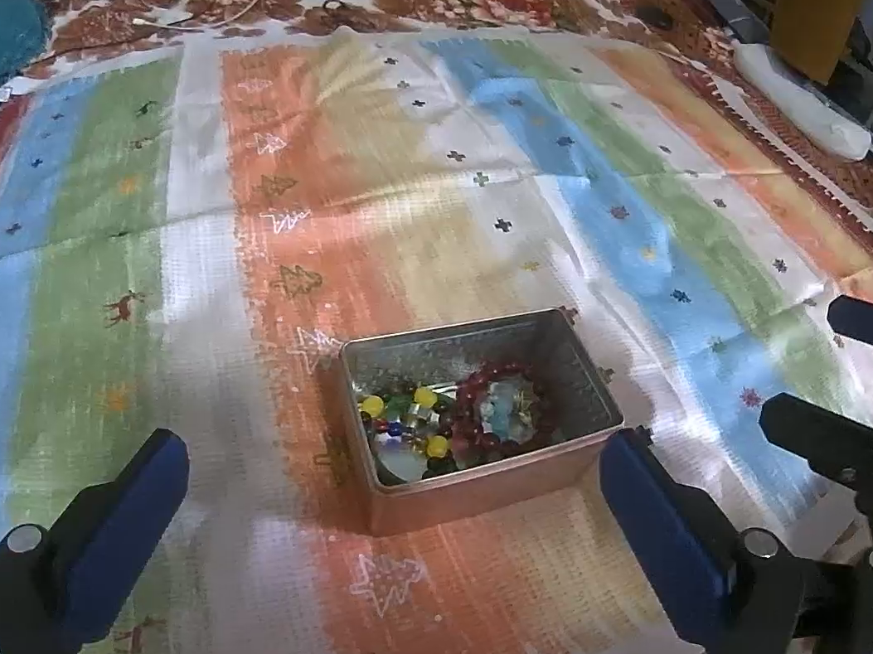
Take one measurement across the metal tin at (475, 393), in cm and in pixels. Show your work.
Actual size ≈ 10.9 cm
Edges: (458, 325), (503, 506)
Apparent size = √((503 − 458)² + (506 − 325)²) = 187 px
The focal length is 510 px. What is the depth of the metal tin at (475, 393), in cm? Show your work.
Depth = focal length × actual size ÷ apparent size = 510 × 10.9 ÷ 187 = 29.7 cm
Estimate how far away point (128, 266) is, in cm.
36.9
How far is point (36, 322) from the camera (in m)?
0.332
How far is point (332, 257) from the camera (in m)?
0.414
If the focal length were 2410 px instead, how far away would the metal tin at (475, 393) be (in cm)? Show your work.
Depth = focal length × actual size ÷ apparent size = 2410 × 10.9 ÷ 187 = 140.5 cm
